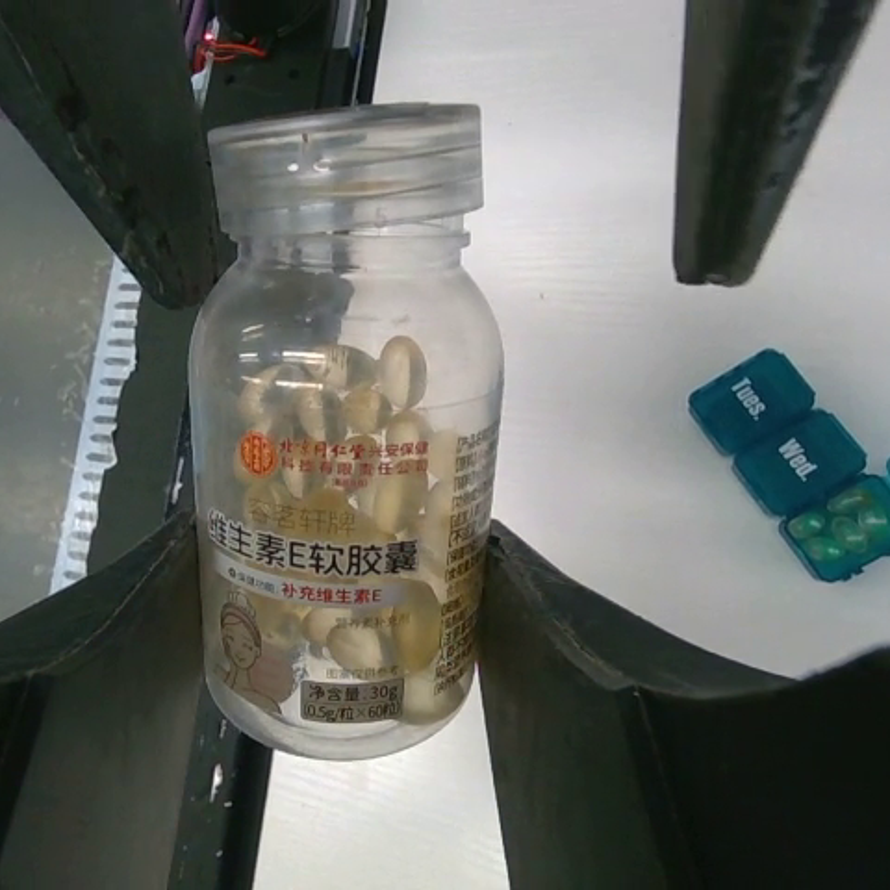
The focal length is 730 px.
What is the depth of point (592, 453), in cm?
31.7
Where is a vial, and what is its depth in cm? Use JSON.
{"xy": [349, 362], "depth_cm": 10.1}
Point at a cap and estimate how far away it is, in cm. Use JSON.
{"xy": [366, 165], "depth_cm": 9.4}
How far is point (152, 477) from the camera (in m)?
0.39
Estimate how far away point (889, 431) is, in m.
0.28
